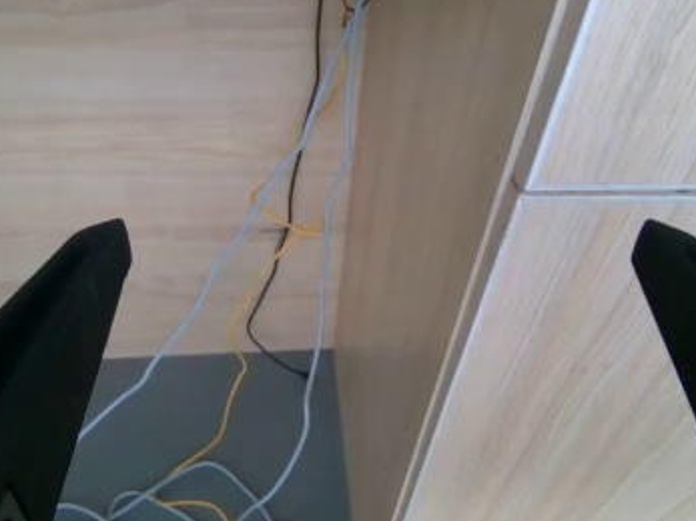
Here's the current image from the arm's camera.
1. Give the depth of the point at <568, 325> relative to the camera. Answer in cm. No need to be exact.
45
2. Need depth of the point at <650, 435> from the camera. Answer in cm. No need to be exact.
57
3. Between the point at <624, 195> and the point at <552, 353>, what's the distance in cm? No need to be exact.
14
